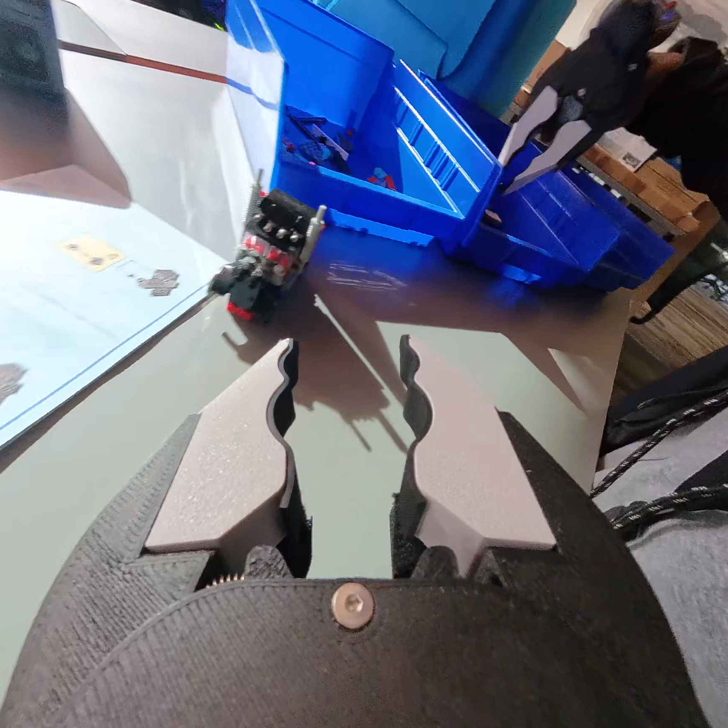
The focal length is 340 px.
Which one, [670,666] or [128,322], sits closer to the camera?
[670,666]

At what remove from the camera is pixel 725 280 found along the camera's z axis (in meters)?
5.199

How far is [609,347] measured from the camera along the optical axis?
482mm

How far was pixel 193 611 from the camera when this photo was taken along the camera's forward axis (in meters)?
0.047

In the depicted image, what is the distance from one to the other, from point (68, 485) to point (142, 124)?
310mm

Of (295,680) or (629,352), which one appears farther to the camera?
(629,352)

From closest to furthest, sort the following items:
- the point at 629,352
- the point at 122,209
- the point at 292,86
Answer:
the point at 122,209 → the point at 292,86 → the point at 629,352

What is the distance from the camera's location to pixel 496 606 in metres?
0.049

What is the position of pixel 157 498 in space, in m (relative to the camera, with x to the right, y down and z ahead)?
(-0.043, 0.028, 0.068)

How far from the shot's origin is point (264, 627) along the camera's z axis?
0.046 meters

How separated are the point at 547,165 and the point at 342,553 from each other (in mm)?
469

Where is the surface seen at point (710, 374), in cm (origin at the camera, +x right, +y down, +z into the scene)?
(30.2, 1.1, 30.7)

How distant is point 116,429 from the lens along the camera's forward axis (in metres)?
0.143

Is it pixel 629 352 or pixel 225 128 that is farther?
pixel 629 352

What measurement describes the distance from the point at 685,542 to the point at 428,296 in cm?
25.1

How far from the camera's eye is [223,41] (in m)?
0.509

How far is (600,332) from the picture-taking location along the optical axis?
501 millimetres

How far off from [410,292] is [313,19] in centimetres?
36.3

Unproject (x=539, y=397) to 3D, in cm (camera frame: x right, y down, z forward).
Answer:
(16.3, 3.3, 32.1)

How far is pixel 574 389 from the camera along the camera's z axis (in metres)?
0.363

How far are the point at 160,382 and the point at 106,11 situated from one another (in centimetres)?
50.4

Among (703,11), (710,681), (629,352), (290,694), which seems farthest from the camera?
(629,352)

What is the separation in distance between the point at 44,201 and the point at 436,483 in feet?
0.878
